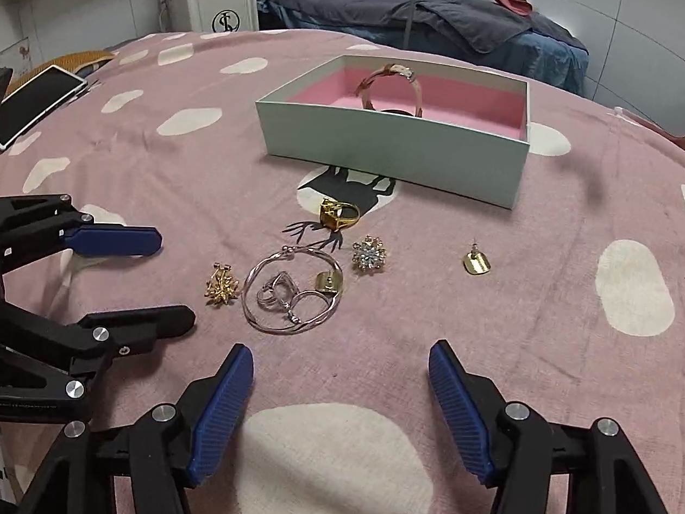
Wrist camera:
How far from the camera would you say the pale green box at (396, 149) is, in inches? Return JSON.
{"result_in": 8.1}

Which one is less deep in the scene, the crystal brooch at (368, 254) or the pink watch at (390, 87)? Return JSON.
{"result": "crystal brooch"}

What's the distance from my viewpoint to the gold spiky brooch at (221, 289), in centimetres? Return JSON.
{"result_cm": 16.0}

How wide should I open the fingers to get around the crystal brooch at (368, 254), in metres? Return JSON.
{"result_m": 0.017}

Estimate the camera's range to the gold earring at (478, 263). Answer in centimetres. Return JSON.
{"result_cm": 16.4}

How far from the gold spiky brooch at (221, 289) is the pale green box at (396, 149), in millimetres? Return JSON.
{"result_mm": 137}

